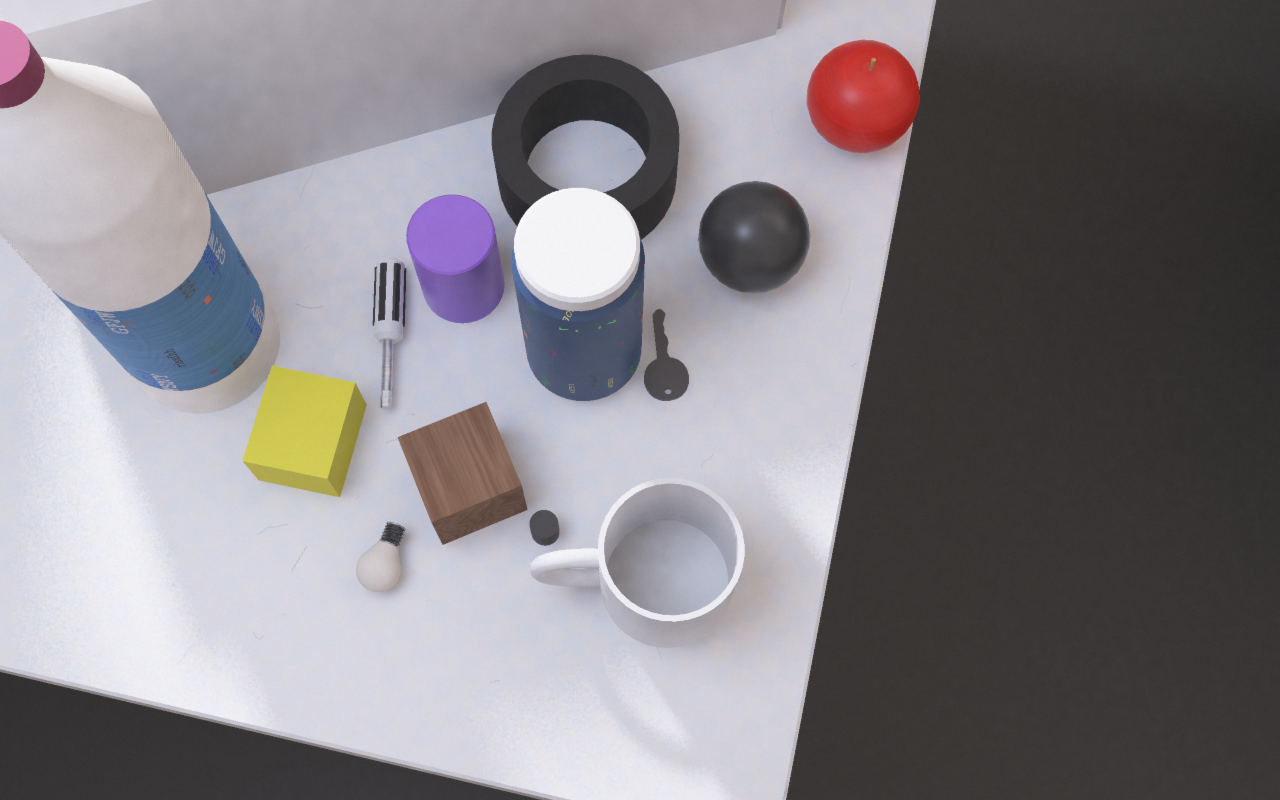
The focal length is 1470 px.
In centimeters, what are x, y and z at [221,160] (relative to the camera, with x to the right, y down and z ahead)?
(-24.7, -14.1, 86.7)

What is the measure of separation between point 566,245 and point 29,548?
35.9 centimetres

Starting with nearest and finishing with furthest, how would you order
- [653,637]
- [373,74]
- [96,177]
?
[96,177]
[653,637]
[373,74]

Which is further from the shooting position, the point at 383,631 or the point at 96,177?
the point at 383,631

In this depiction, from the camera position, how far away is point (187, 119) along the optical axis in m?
0.82

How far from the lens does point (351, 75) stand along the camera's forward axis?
2.721 ft

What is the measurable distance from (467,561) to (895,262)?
93.9 cm

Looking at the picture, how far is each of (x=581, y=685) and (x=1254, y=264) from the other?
45.51 inches

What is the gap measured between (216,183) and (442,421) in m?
0.23

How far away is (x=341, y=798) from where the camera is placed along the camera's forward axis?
4.759 feet

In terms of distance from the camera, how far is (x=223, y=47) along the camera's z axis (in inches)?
30.28

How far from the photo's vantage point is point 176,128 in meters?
0.82

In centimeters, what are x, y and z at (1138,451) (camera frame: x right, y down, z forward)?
(53.5, 5.5, 157.7)

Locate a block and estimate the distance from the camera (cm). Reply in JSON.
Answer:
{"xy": [463, 473], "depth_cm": 78.7}

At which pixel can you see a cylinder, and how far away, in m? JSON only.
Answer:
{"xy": [456, 258], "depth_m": 0.805}

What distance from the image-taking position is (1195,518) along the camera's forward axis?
1.55 m

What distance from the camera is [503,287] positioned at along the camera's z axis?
87.3 centimetres

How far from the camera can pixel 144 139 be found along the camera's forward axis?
2.088ft
